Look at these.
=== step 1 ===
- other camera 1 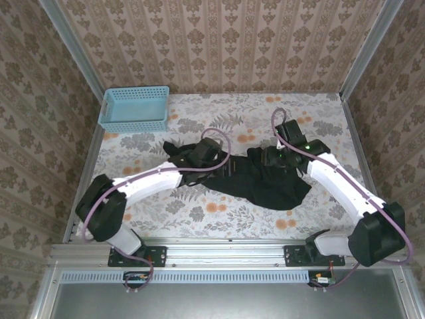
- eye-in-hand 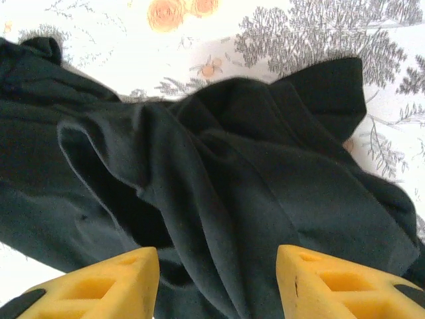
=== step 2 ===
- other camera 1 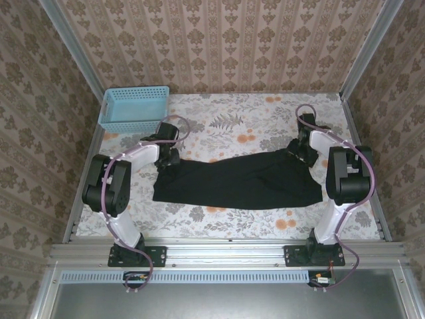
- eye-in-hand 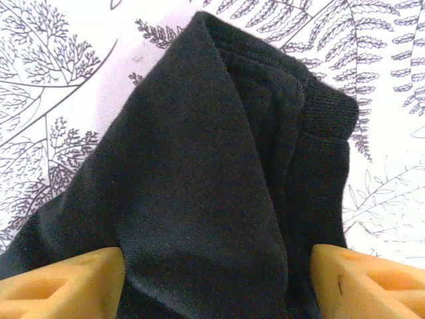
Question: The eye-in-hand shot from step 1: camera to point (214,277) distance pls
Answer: 13.2 cm

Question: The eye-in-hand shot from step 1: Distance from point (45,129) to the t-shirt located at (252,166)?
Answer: 19.4 cm

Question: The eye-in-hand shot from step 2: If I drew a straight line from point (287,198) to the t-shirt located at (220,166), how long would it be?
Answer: 2.9 cm

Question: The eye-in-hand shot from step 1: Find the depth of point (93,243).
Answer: 22.9 cm

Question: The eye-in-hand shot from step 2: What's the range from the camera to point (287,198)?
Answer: 9.4 cm

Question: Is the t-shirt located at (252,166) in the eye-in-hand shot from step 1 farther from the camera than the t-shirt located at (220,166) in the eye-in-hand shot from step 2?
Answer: yes

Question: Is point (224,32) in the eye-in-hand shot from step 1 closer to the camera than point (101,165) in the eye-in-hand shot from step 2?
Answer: no

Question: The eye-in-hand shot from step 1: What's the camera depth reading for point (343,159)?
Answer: 18.0 cm

